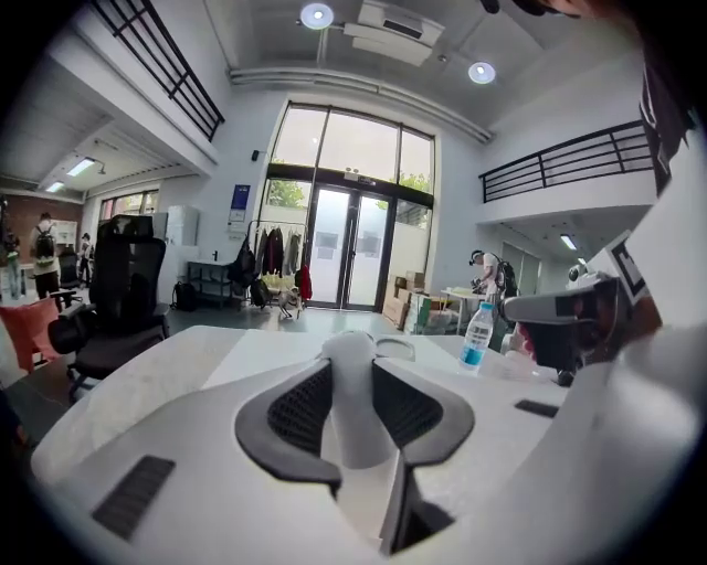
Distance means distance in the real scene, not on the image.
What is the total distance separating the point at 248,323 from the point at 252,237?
1522 mm

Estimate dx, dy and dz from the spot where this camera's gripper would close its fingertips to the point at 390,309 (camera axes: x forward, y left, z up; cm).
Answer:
(306.5, -71.4, -52.9)

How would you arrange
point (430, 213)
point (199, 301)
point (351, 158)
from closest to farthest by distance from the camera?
1. point (199, 301)
2. point (351, 158)
3. point (430, 213)

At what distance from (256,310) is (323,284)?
1327 millimetres

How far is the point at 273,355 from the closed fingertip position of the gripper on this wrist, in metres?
0.408

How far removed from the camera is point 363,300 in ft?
11.503

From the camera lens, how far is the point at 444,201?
331.1 cm

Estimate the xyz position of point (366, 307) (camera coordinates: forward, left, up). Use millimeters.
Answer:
(3513, -272, -590)

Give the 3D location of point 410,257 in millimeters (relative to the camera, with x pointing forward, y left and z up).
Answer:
(3647, -1290, 502)

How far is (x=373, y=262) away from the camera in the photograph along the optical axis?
11.322 ft

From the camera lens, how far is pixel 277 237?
8.318 ft

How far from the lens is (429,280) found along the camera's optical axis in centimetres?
352.3

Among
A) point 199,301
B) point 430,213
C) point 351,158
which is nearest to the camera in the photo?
point 199,301

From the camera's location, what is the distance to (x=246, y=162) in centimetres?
235.6

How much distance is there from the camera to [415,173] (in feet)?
11.249

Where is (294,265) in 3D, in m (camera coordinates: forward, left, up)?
(2.528, 0.926, 0.226)

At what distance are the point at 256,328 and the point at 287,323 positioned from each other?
46.9 cm

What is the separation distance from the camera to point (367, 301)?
138.77 inches

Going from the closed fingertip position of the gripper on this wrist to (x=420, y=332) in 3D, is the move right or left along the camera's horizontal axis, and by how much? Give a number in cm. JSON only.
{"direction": "right", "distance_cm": 103.5}

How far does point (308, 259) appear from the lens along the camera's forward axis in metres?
3.152

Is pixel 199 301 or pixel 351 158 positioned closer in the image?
pixel 199 301

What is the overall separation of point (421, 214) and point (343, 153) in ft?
7.228

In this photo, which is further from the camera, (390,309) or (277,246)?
(390,309)

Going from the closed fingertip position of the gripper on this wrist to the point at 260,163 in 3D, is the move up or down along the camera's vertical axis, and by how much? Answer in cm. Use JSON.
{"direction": "up", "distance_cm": 215.0}

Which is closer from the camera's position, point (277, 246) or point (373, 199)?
point (277, 246)

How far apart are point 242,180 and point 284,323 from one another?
8.562 ft

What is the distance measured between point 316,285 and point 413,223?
8.356ft
